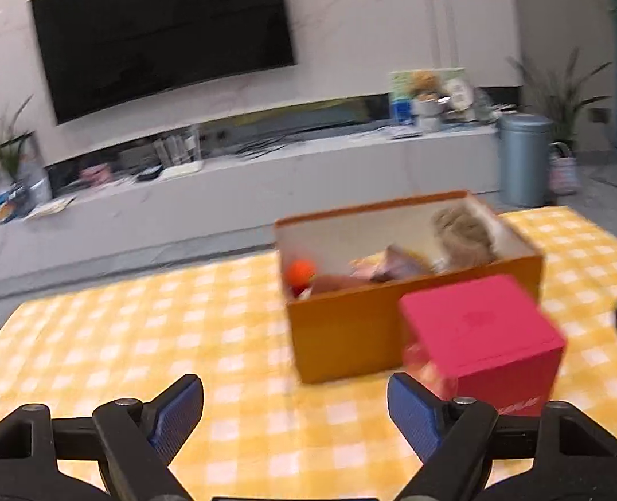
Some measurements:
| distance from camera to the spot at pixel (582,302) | 0.476 m |
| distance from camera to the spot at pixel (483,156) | 1.878 m |
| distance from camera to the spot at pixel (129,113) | 1.910 m |
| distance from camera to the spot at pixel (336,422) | 0.383 m |
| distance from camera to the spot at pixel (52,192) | 2.027 m |
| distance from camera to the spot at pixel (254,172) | 1.845 m |
